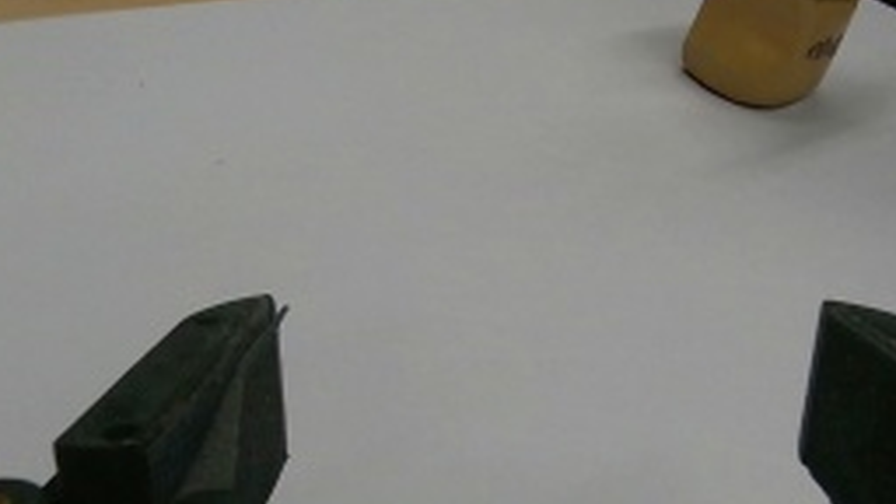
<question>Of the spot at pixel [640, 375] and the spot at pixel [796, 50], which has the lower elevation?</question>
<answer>the spot at pixel [640, 375]</answer>
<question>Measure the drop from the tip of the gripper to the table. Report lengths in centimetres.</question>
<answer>9.0 cm</answer>
